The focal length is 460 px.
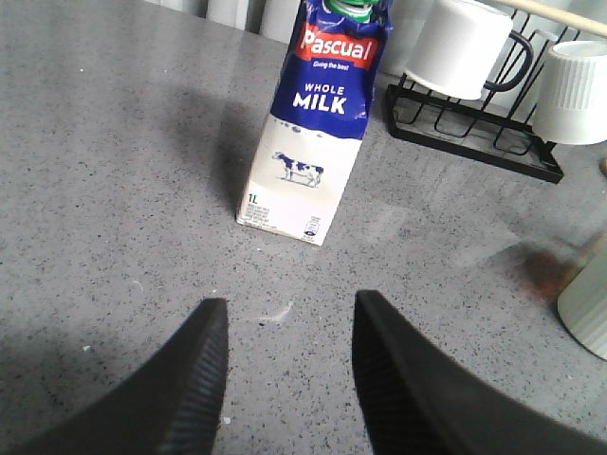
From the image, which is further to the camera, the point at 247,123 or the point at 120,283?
the point at 247,123

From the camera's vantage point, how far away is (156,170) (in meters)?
0.398

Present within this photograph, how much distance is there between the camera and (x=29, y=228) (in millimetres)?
318

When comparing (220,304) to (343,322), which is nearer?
(220,304)

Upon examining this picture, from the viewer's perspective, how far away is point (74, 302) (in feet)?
0.937

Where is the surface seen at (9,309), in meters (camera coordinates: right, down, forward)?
(-0.171, 0.060, 0.271)

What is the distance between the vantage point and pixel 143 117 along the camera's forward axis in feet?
1.483

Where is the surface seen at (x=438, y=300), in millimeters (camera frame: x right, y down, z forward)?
(108, 76, 374)

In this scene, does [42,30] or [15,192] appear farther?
[42,30]

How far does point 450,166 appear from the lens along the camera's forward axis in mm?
549

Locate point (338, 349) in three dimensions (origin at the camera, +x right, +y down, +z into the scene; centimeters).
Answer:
(2.3, 9.5, 31.1)

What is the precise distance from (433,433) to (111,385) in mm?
234

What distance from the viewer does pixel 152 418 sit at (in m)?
0.068

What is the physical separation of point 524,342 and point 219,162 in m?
0.296

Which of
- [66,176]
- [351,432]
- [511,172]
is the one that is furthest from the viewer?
[511,172]

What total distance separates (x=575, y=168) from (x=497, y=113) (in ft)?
0.417

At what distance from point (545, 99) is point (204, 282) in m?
0.437

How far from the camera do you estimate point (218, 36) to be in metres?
0.647

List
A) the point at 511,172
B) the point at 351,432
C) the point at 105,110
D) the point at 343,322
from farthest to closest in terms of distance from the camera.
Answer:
the point at 511,172
the point at 105,110
the point at 343,322
the point at 351,432

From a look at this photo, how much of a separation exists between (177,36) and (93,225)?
1.188 feet

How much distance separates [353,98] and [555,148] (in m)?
0.489

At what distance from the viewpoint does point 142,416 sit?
68 millimetres

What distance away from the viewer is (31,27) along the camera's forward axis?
20.69 inches
